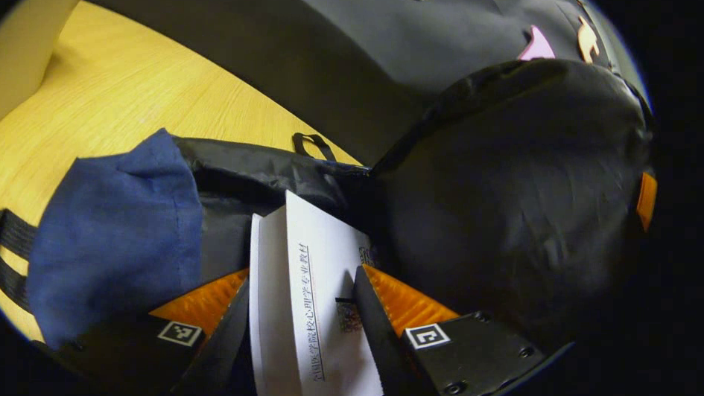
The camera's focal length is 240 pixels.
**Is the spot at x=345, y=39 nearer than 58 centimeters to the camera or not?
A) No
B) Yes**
B) Yes

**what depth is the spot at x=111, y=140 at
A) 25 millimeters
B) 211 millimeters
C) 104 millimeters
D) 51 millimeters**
C) 104 millimeters

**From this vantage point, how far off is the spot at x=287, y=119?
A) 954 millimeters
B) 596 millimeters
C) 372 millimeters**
C) 372 millimeters

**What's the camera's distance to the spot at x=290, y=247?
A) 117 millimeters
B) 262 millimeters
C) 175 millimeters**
A) 117 millimeters

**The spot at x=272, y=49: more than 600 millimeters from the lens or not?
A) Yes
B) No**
B) No

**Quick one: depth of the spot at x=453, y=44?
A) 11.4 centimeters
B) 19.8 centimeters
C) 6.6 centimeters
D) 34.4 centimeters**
D) 34.4 centimeters

